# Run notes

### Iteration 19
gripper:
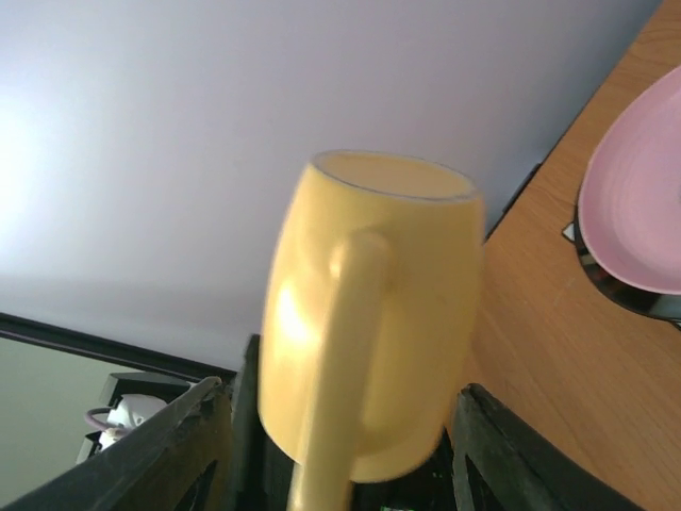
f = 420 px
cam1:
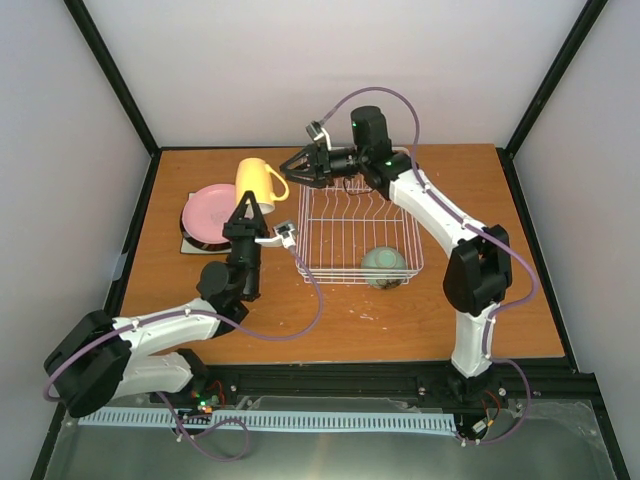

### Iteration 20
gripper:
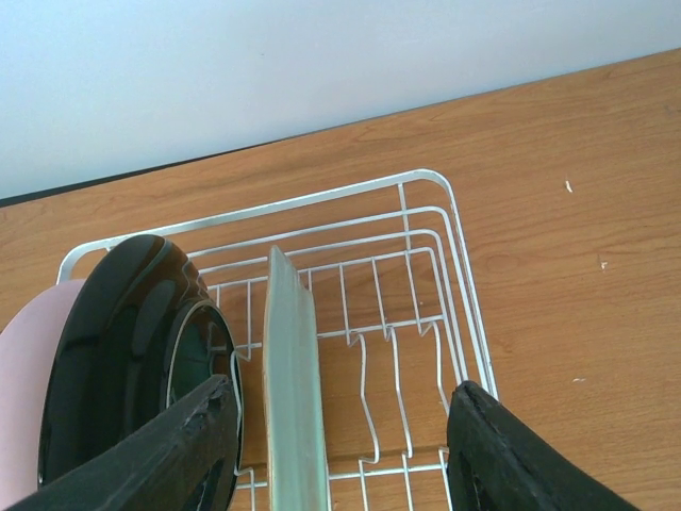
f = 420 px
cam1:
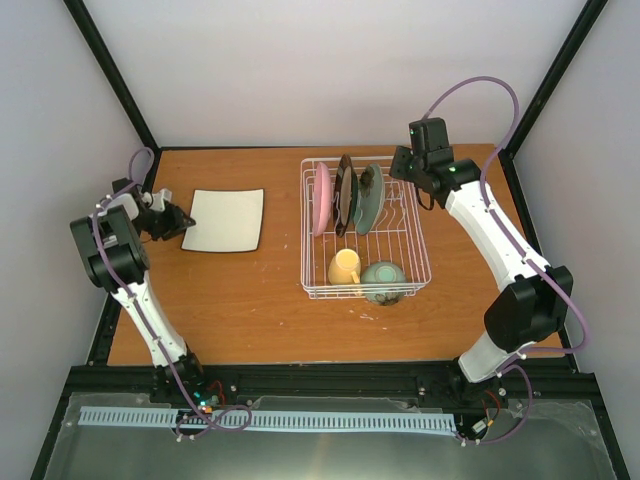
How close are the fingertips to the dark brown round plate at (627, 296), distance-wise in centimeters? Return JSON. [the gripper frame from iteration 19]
{"estimate_cm": 33.3}
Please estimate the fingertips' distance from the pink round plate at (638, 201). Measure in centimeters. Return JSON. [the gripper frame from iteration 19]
{"estimate_cm": 38.3}
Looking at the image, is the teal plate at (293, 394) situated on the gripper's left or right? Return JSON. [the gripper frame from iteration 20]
{"estimate": "left"}
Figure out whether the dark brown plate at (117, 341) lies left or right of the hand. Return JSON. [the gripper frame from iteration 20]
{"estimate": "left"}
